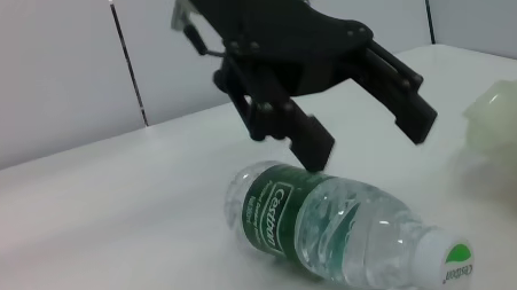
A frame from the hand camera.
The distance from the camera to the bottle @ [341, 226] is 0.392 m.
For the bottle @ [341, 226], the width is 0.061 m.
